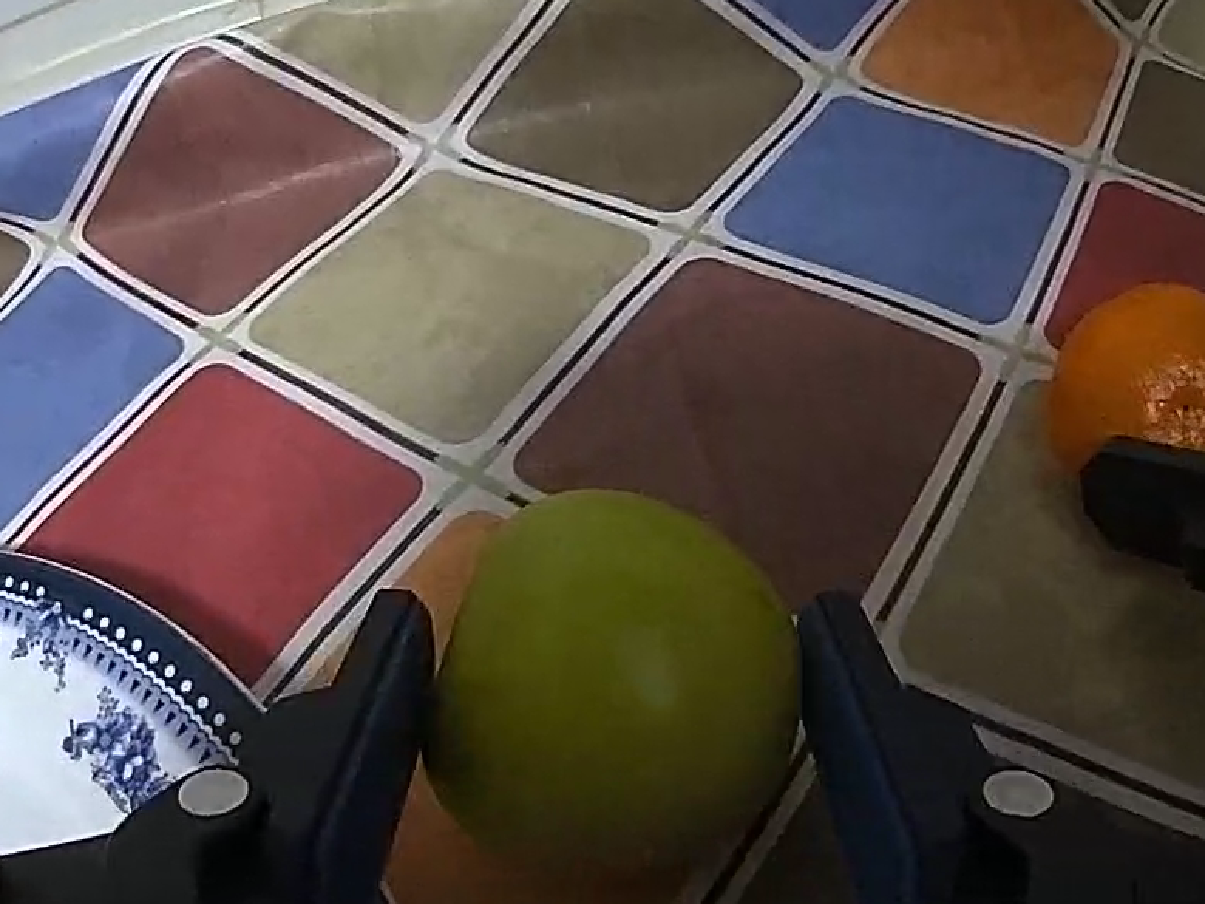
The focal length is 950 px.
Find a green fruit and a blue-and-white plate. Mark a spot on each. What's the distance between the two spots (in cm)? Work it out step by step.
Green fruit: at (610, 722), depth ≈ 9.6 cm
Blue-and-white plate: at (2, 693), depth ≈ 13.5 cm
Difference in the image plane ≈ 10.9 cm
Depth difference = 13.5 − 9.6 = 3.9 cm
Total distance = √(difference in the image plane² + depth difference²) = √(10.9² + 3.9²) = 11.6 cm
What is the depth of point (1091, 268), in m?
0.194
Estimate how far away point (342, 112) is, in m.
0.230
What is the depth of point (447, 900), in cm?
12.0
